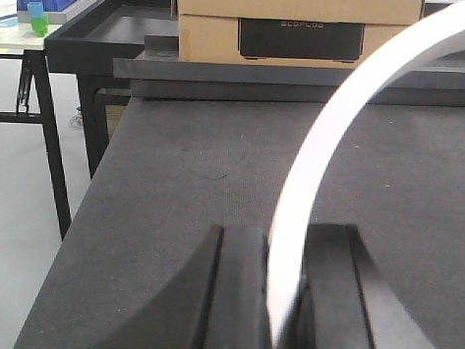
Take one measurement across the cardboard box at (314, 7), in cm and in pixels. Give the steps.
Physical span ≈ 46.6 cm
Edge pixels: (178, 0), (420, 13)
Span in pixels = √((420 − 178)² + (13 − 0)²) = 242 px
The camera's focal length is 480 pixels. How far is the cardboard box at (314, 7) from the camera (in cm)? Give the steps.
Distance = focal length × physical span / span in pixels = 480 × 46.6 / 242 = 92.4 cm
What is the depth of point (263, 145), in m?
0.836
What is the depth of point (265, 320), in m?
0.079
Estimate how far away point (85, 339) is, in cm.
48.0
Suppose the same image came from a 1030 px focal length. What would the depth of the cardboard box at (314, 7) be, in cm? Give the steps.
Distance = focal length × physical span / span in pixels = 1030 × 46.6 / 242 = 198.3 cm
